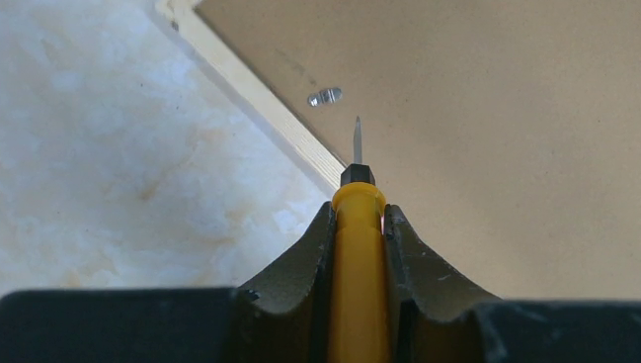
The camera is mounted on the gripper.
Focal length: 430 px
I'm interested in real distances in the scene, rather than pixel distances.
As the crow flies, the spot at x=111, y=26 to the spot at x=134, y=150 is 8 cm.
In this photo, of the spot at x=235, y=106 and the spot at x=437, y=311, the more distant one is the spot at x=235, y=106.
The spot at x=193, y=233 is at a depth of 30 cm.
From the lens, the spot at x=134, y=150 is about 29 cm away.
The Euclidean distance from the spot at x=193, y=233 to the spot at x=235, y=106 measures 9 cm.
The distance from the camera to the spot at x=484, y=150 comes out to 30 cm.
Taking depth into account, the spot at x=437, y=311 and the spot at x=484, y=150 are 25 cm apart.
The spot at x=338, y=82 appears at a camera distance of 28 cm.
